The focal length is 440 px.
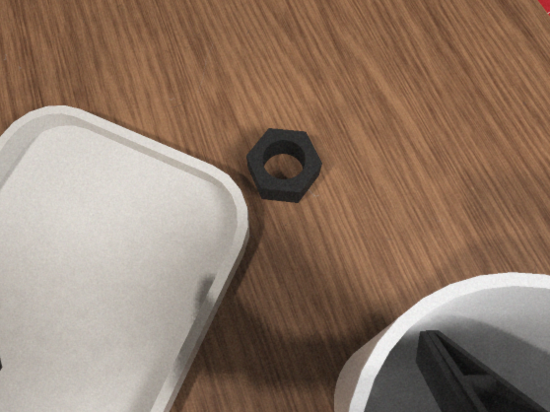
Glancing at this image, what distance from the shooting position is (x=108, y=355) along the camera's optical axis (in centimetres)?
20.1

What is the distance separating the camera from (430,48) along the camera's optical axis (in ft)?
0.832

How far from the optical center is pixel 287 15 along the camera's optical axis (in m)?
0.260

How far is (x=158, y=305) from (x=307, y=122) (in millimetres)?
121

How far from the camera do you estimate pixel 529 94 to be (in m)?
0.245

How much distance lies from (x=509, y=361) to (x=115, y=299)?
16.2 centimetres

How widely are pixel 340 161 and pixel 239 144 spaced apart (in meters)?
0.054

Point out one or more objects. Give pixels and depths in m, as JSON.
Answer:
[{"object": "nut", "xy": [287, 146], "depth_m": 0.224}, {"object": "cup", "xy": [497, 329], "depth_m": 0.144}, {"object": "tray", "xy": [73, 283], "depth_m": 0.210}]

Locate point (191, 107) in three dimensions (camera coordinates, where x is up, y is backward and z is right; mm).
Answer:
(55, -242, -46)

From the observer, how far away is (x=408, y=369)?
0.657 ft

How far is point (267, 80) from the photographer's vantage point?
24.7cm

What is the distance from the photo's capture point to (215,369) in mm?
203

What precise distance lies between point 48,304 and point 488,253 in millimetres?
211

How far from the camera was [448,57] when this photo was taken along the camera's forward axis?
252 mm

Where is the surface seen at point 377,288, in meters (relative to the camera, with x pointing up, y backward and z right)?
(-0.038, -0.214, 0.047)
